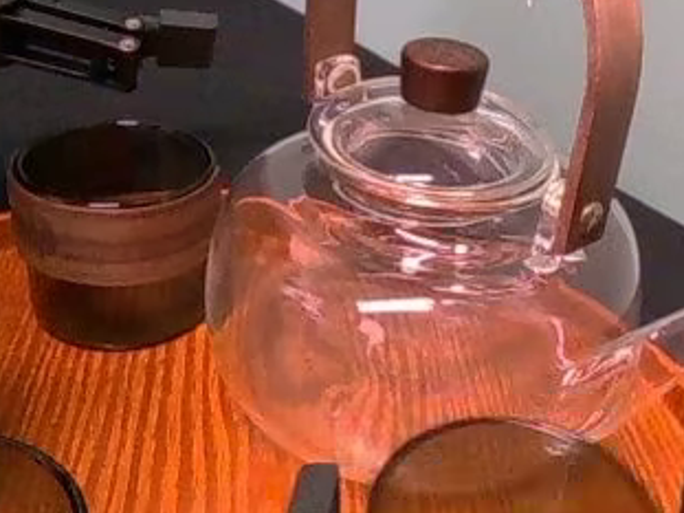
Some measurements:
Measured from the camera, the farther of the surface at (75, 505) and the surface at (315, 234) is the surface at (315, 234).
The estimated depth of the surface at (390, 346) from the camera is 23.7 cm.
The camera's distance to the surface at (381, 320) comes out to 23.7 cm.
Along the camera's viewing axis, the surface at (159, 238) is 30.1 cm out.
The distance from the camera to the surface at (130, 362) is 31.7 cm.
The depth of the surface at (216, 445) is 28.3 cm.
